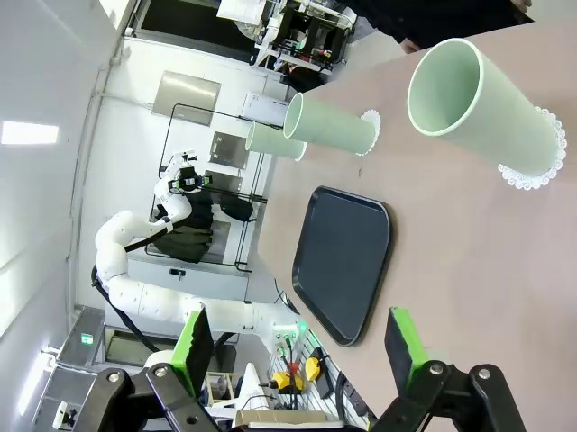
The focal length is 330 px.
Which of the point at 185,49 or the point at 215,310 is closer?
the point at 215,310

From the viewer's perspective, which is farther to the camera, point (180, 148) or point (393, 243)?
point (180, 148)

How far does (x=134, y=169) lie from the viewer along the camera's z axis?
3982 mm

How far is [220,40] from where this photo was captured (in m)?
3.928

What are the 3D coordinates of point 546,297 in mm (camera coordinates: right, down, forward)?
(249, 71, 247)

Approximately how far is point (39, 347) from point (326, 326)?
4041mm

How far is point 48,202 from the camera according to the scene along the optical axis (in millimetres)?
2819

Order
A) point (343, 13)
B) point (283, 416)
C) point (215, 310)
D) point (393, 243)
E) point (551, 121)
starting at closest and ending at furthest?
point (551, 121) < point (393, 243) < point (283, 416) < point (215, 310) < point (343, 13)

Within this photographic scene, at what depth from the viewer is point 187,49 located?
382.5 cm

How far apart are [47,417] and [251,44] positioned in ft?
16.999

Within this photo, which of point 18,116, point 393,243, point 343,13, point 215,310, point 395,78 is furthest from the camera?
point 343,13

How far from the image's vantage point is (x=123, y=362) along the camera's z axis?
4.640 meters

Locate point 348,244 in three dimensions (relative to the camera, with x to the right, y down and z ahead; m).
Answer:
(0.107, 0.037, 0.618)

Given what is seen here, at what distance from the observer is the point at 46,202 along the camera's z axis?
109.52 inches

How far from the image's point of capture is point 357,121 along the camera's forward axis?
1.905 feet

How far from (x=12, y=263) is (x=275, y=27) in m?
3.232

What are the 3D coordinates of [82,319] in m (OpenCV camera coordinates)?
(-3.210, 1.454, 4.143)

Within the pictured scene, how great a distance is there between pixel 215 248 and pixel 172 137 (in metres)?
1.649

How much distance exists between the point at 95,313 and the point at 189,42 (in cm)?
430.1

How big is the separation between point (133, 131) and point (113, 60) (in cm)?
103.8

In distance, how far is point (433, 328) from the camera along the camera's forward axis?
0.386 meters

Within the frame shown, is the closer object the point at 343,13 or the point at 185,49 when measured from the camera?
the point at 343,13

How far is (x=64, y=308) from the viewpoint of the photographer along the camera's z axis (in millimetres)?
3772
